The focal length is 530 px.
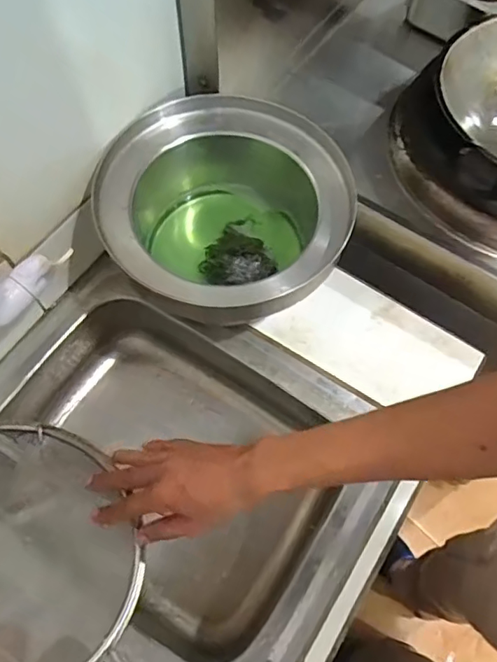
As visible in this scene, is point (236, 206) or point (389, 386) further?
point (236, 206)

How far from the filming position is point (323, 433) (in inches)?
16.17

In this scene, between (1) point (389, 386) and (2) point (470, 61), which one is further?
(2) point (470, 61)

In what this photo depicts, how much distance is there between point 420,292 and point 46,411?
0.574 metres

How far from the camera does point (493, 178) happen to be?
688 millimetres

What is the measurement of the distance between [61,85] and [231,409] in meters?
0.476

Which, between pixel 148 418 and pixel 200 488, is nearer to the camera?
pixel 200 488

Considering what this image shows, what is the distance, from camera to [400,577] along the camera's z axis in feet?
3.735

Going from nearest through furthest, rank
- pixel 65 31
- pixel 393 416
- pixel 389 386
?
pixel 393 416 → pixel 65 31 → pixel 389 386

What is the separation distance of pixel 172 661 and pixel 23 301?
40.5 centimetres

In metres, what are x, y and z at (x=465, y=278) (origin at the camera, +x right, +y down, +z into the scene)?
(0.284, -0.068, 0.693)

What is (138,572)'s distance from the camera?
0.476m

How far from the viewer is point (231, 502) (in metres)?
0.442

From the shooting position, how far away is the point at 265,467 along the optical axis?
0.425 meters

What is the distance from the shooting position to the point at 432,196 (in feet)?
2.418

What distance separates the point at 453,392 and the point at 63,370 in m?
0.556

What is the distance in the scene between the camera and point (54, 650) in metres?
0.554

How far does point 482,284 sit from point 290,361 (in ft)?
0.875

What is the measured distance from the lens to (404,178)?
0.766 m

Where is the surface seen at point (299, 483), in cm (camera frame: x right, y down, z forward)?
(3.9, 11.8, 41.3)

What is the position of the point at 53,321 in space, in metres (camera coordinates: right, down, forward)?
(-0.265, -0.013, 0.721)

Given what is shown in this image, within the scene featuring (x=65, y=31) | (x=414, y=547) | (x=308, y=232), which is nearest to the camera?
(x=65, y=31)

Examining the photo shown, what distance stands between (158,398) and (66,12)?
50.9cm
